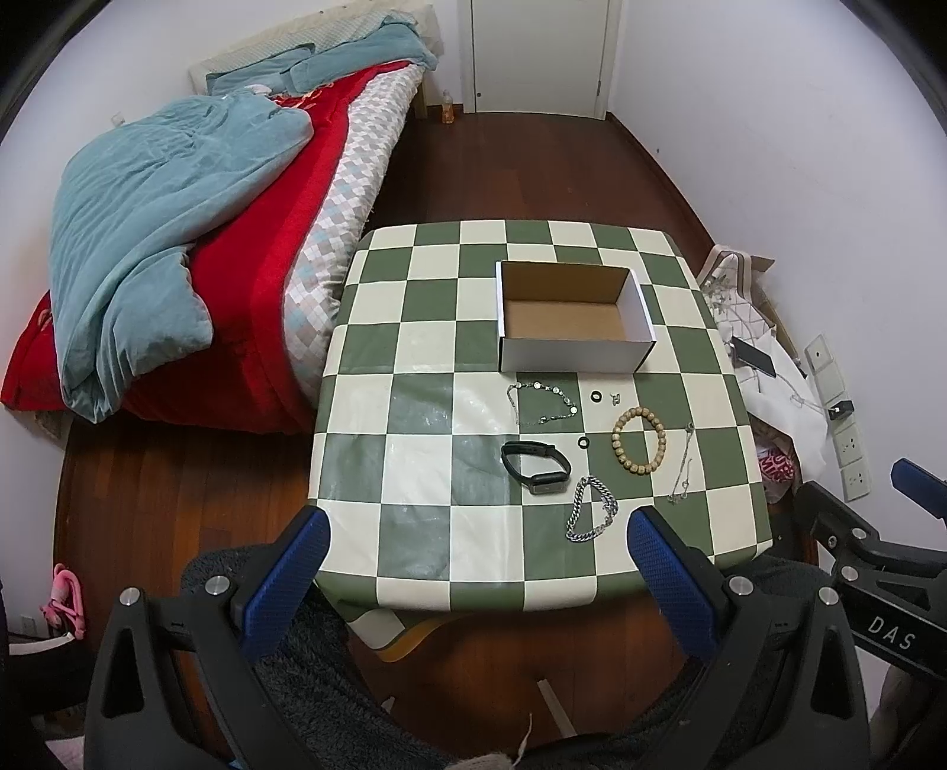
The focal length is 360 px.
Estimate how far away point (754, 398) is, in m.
0.634
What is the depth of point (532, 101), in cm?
167.0
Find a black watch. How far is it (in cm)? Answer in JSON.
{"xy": [550, 482], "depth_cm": 35.3}
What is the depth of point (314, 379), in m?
0.529
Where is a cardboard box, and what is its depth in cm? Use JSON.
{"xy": [563, 316], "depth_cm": 46.2}
